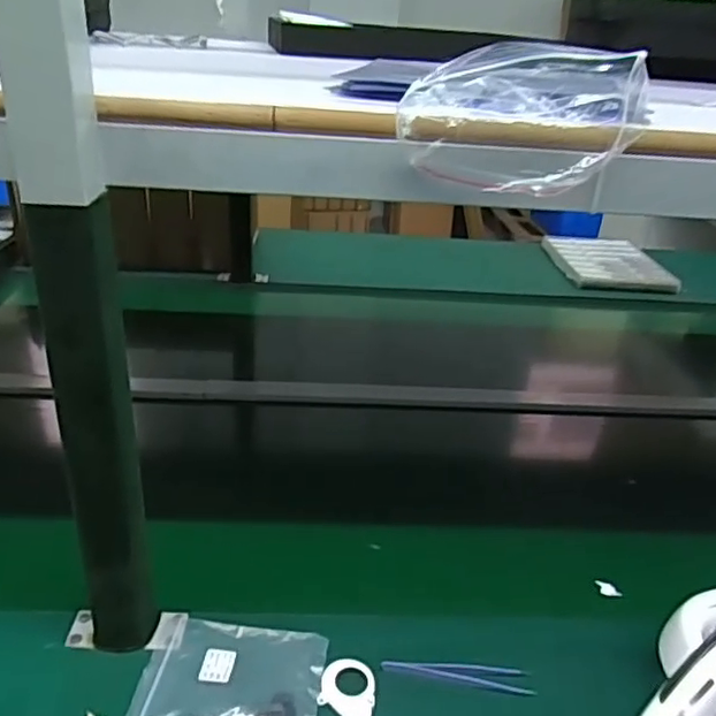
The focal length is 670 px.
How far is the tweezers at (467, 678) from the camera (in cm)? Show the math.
Opposite edges: (381, 668), (533, 691)
Physical span parallel to the image plane ≈ 13.3 cm
Span in pixels = √((533 − 381)² + (691 − 668)²) = 154 px
Distance = focal length × physical span ÷ span in pixels = 670 × 13.3 ÷ 154 = 57.9 cm
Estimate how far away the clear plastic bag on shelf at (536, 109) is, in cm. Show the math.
Opposite edges: (397, 106), (643, 129)
Physical span parallel to the image plane ≈ 16.2 cm
Span in pixels = √((643 − 397)² + (129 − 106)²) = 247 px
Distance = focal length × physical span ÷ span in pixels = 670 × 16.2 ÷ 247 = 43.9 cm
